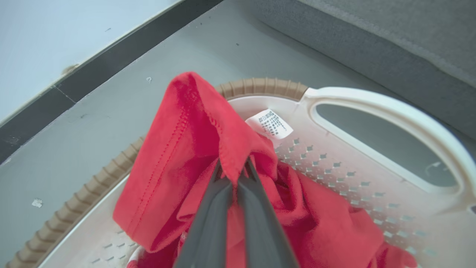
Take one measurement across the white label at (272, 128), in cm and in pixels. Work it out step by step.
Actual size ≈ 3.1 cm
Opposite edges: (256, 113), (283, 138)
Apparent size = √((283 − 256)² + (138 − 113)²) = 37 px
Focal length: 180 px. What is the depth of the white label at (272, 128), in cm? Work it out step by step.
Distance = focal length × actual size ÷ apparent size = 180 × 3.1 ÷ 37 = 15.1 cm
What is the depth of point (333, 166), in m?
0.147
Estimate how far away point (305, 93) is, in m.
0.122
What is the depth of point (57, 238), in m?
0.091
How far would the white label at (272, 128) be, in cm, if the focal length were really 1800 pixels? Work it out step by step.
Distance = focal length × actual size ÷ apparent size = 1800 × 3.1 ÷ 37 = 150.8 cm
